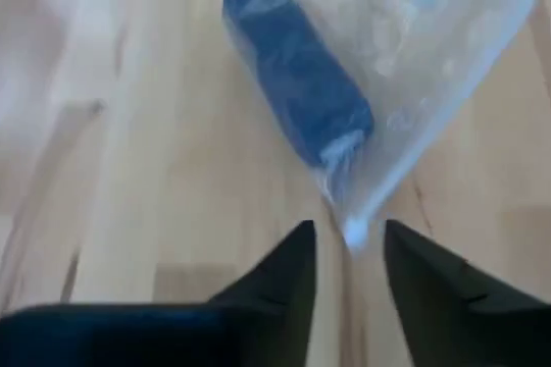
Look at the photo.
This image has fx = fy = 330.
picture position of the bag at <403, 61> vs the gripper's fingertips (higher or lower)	higher
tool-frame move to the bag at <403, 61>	right: 39 mm; up: 53 mm; forward: 117 mm
